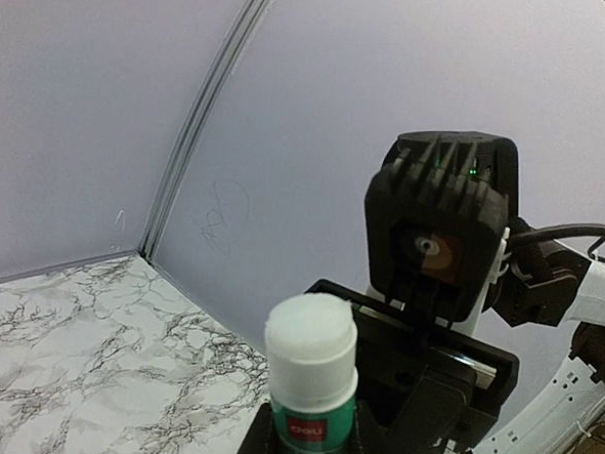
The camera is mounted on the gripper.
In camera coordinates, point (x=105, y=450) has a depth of 30 centimetres.
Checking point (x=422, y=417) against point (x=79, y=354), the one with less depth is point (x=422, y=417).
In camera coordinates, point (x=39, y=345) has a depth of 37 centimetres.
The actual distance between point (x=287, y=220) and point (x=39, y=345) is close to 48 centimetres.
